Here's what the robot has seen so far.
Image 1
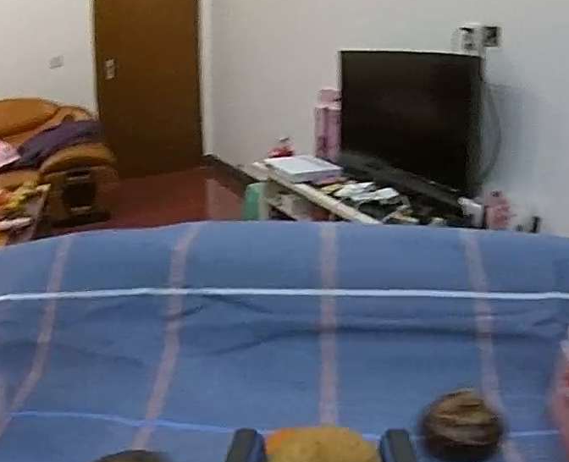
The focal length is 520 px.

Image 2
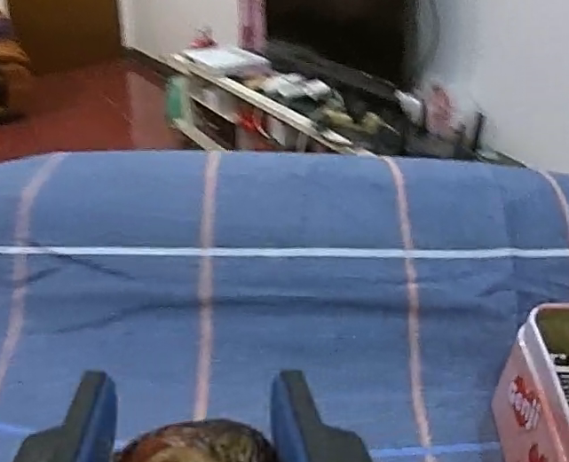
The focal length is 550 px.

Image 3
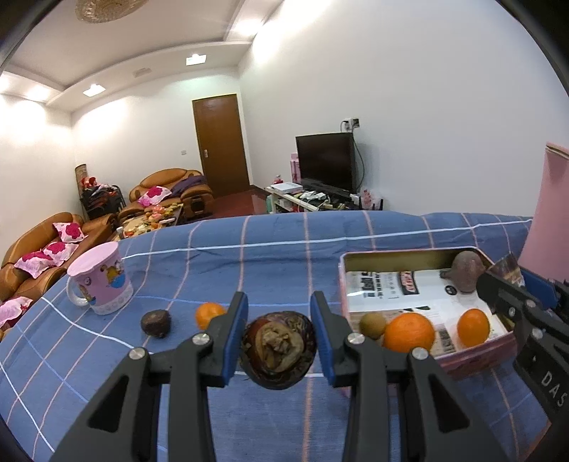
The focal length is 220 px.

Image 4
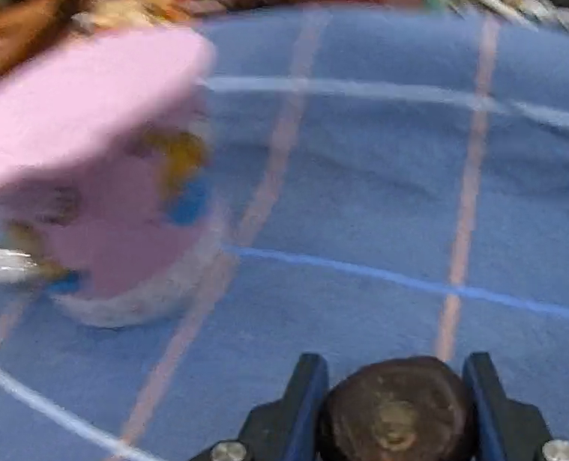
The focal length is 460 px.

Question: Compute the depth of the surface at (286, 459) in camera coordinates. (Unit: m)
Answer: 0.08 m

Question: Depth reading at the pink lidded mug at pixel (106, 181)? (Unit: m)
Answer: 0.13 m

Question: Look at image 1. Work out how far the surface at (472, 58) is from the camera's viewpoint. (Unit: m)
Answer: 1.45 m

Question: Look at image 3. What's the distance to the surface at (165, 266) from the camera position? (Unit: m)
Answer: 0.33 m

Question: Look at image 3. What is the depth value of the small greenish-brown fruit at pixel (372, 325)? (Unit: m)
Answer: 0.17 m

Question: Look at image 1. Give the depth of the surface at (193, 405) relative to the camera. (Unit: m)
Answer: 0.26 m

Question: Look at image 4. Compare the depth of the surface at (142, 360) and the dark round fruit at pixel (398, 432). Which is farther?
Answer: the surface at (142, 360)

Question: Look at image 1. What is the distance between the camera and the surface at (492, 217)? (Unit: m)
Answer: 1.42 m

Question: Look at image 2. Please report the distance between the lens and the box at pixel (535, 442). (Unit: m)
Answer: 0.18 m

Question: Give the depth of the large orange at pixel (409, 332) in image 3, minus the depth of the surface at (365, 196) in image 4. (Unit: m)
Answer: -0.06 m

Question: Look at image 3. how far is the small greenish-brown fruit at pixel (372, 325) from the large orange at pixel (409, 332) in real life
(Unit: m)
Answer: 0.04 m

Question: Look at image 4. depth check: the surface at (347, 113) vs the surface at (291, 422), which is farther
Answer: the surface at (347, 113)

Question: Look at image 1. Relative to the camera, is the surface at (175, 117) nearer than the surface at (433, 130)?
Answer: no

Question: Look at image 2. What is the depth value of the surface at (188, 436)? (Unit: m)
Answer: 0.10 m

